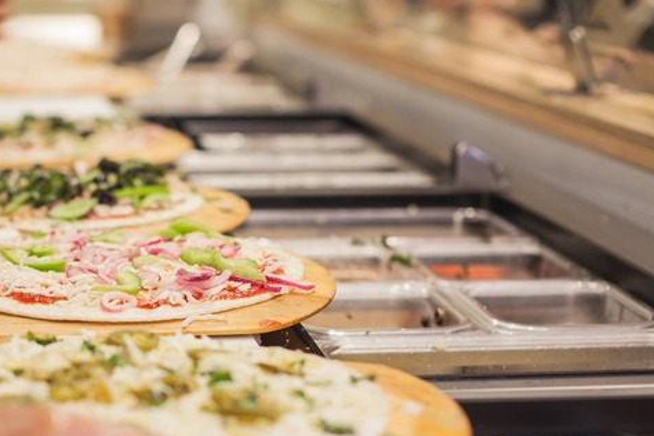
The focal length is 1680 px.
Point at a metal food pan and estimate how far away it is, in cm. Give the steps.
Position in the image: (380, 225)
Edges: (239, 228), (518, 231)
Apparent span = √((518 − 239)² + (231 − 228)²) = 279 px
Real span ≈ 25.6 cm
Distance from the camera = focal length × real span / apparent span = 1680 × 25.6 / 279 = 154.2 cm
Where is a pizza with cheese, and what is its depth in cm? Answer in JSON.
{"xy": [170, 398], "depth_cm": 99.6}
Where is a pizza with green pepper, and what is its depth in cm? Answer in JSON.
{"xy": [119, 275], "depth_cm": 122.3}
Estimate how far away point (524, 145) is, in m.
1.619
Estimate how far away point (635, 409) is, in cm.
104.5
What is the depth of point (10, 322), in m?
1.167
